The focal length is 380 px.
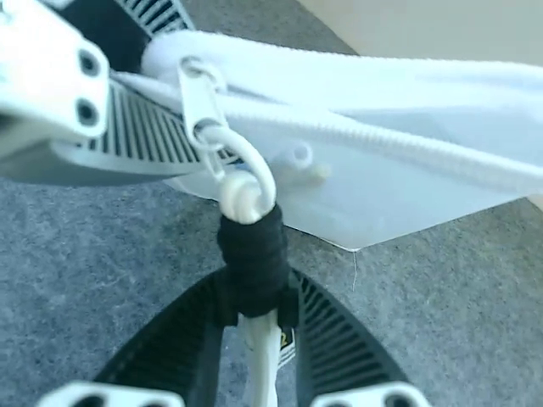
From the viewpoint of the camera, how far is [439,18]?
1.399 feet

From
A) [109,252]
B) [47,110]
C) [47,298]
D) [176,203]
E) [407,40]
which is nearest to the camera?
[47,110]

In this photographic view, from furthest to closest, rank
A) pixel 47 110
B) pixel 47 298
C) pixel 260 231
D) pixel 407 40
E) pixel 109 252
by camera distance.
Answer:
pixel 407 40 → pixel 109 252 → pixel 47 298 → pixel 260 231 → pixel 47 110

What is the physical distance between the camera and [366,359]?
0.283ft

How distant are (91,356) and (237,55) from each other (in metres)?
0.174

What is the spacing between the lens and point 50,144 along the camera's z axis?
0.081 metres

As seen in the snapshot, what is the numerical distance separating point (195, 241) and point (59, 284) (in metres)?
0.081

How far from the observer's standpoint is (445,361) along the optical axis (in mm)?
271

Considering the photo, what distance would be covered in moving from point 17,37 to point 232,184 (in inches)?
2.15

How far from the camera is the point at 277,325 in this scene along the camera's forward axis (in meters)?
0.125

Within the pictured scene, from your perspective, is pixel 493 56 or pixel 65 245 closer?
pixel 65 245

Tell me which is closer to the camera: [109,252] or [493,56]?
[109,252]

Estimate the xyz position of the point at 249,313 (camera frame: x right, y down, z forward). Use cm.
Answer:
(-1.0, 3.5, 12.1)

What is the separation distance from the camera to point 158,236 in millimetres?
251

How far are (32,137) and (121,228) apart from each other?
0.585 ft

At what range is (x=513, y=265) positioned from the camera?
359 mm

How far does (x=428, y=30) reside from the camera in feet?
1.444

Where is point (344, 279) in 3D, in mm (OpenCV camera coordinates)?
(47, 56, 282)

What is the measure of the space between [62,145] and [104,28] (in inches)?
1.75

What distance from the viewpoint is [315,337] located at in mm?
96

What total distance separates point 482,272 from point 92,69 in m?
0.347

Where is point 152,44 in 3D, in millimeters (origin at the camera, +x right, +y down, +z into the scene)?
(-38, -47, 113)

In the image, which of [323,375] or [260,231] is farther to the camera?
[260,231]
